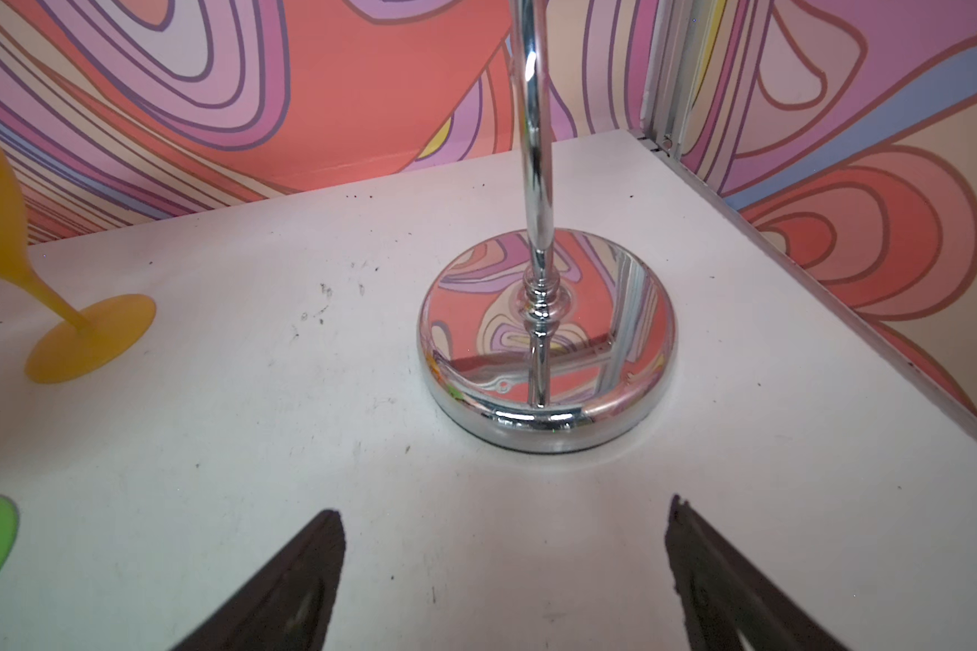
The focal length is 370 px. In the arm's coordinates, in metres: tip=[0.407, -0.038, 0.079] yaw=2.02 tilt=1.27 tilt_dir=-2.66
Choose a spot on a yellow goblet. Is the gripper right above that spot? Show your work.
Yellow goblet: pixel (95, 334)
Where the gripper would land: (512, 597)
Gap right in the image ≈ -0.284 m
Gap up in the image ≈ 0.147 m
Image right, in the arm's axes = (cos(yaw), sin(yaw)) = (cos(2.02), sin(2.02)) = (-0.434, 0.901)
Image up, in the arm's axes = (-sin(yaw), cos(yaw)) = (-0.901, -0.434)
Move = gap right × image right + gap up × image up = -0.284 × (-0.434, 0.901) + 0.147 × (-0.901, -0.434) = (-0.009, -0.320) m
Goal = tip + move = (0.407, -0.038) + (-0.009, -0.320) = (0.398, -0.358) m
Length of the move = √((-0.009)² + (-0.320)²) = 0.320 m
Lined up (within 0.02 m)? 0.320 ≥ 0.02, so no
